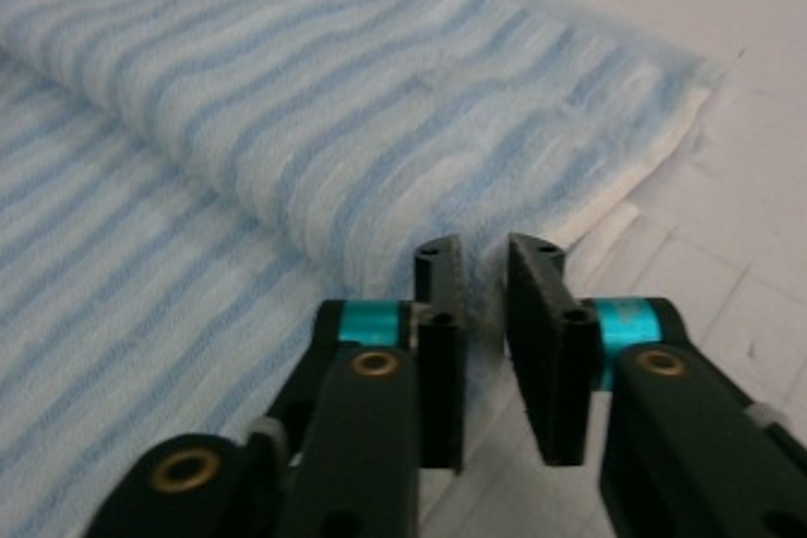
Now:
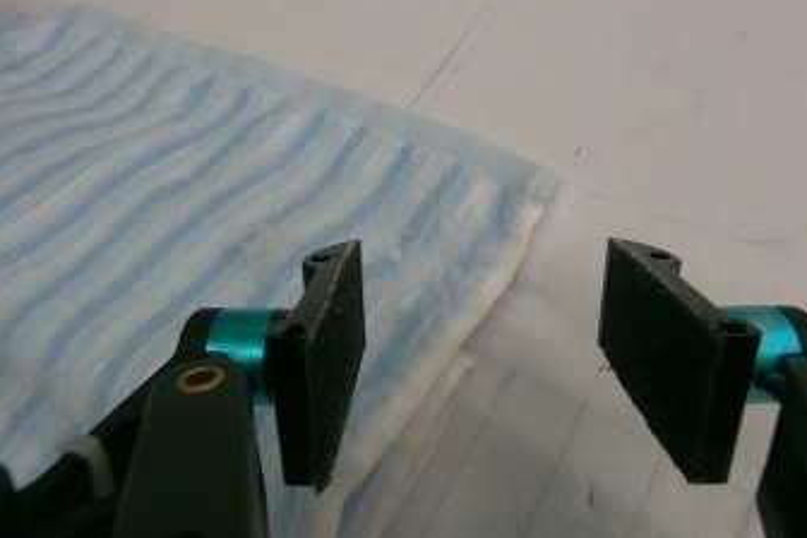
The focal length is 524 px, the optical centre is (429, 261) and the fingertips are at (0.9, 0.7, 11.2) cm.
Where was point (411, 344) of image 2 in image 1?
[587, 177]
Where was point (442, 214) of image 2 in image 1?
[608, 85]
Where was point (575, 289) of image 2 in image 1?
[738, 171]
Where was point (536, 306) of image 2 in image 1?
[700, 177]
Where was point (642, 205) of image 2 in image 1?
out of view
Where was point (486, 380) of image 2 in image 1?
[644, 240]
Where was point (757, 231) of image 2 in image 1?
out of view
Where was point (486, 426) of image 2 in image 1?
[643, 278]
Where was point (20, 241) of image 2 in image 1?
[204, 56]
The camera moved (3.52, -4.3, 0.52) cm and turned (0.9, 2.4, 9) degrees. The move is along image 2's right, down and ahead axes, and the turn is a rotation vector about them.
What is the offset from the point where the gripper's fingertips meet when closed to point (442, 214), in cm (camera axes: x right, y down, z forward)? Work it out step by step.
In image 1: (608, 85)
Lens distortion: small
Without the rotation = (608, 85) rotated by (-0.9, -2.4, -9) degrees = (555, 73)
Parallax in y = 73 - 214 = -141 px
Pixels from centre = 73 - 261 = -188 px
Depth = (focal length · move down - pixels from centre · move ahead) / parallax = (524 · (-4.3) - (-188) · 0.52) / (-141) = (-2253.2 - (-97.76)) / (-141) = -2155.44 / (-141) = 15.3 cm
Right of the camera = (x - centre x) · depth / focal length = (442 - 429) · 15.3 / 524 = 0.4 cm
Down from the camera = (y - centre y) · depth / focal length = (214 - 261) · 15.3 / 524 = -1.4 cm
Offset = (right, down, depth) - fingertips = (0.4, -1.4, 15.3) - (0.9, 0.7, 11.2) = (-0.5, -2.1, 4.1) cm
Would the fingertips close on that exact spot? no
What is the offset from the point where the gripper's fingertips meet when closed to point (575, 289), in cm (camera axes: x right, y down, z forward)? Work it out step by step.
In image 1: (738, 171)
Lens distortion: small
Without the rotation = (738, 171) rotated by (-0.9, -2.4, -9) degrees = (692, 137)
Parallax in y = 137 - 289 = -152 px
Pixels from centre = 137 - 261 = -124 px
Depth = (focal length · move down - pixels from centre · move ahead) / parallax = (524 · (-4.3) - (-124) · 0.52) / (-152) = (-2253.2 - (-64.48)) / (-152) = -2188.72 / (-152) = 14.4 cm
Right of the camera = (x - centre x) · depth / focal length = (575 - 429) · 14.4 / 524 = 4.0 cm
Down from the camera = (y - centre y) · depth / focal length = (289 - 261) · 14.4 / 524 = 0.8 cm
Offset = (right, down, depth) - fingertips = (4.0, 0.8, 14.4) - (0.9, 0.7, 11.2) = (3.1, 0.1, 3.2) cm
Would the fingertips close on that exact spot? no
